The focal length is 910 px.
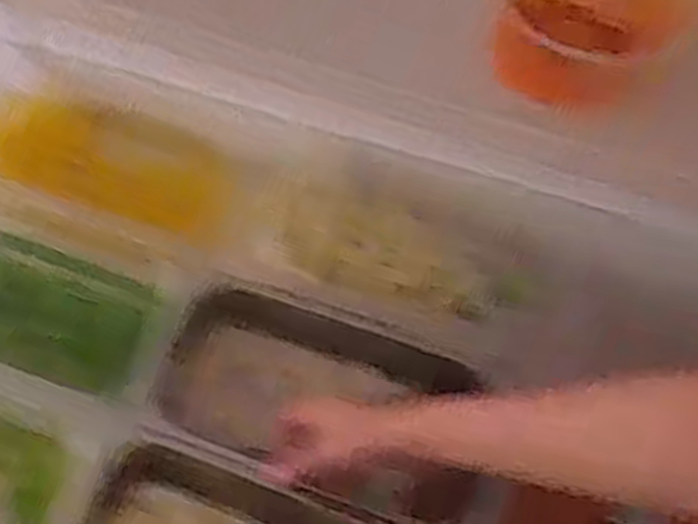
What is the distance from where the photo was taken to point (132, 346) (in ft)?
2.81

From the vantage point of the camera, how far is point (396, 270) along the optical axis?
93.6cm

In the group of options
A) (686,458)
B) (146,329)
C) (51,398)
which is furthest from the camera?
(146,329)

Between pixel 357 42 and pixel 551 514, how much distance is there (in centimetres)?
42.2

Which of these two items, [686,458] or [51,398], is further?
[51,398]

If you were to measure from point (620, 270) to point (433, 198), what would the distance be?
0.19 metres

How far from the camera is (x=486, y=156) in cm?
88.8

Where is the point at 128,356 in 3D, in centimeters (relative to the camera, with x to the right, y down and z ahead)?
(-21.3, 9.1, 85.2)

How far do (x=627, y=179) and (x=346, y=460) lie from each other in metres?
0.36

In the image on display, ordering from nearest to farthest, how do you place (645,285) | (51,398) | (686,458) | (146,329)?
(686,458), (51,398), (146,329), (645,285)

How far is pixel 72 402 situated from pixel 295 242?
0.900 ft

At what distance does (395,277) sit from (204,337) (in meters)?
0.20

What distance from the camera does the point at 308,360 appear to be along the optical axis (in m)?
0.87

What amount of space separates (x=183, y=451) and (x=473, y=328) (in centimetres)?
32.1

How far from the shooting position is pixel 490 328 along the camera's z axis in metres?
0.94

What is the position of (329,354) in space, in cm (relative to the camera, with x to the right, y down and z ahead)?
(-2.3, 8.9, 88.1)

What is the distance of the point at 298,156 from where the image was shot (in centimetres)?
96.8

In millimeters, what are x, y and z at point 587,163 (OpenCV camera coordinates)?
(200, -85, 866)

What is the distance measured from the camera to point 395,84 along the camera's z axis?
82.7cm

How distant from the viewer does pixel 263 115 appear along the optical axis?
3.084ft

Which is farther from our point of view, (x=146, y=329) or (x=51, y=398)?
(x=146, y=329)

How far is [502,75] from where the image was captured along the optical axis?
802mm

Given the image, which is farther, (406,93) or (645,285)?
(645,285)
